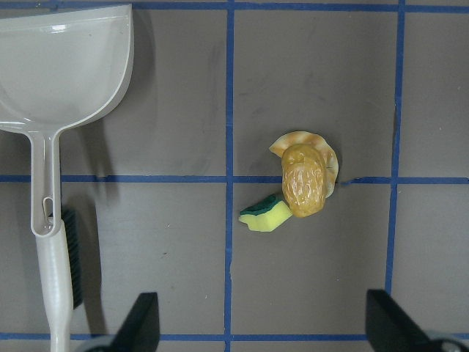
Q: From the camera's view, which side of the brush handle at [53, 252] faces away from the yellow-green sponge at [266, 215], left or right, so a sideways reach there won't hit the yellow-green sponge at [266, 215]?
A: left
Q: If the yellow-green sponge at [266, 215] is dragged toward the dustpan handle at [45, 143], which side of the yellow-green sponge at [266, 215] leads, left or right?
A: left
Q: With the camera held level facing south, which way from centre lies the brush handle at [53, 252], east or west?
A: east
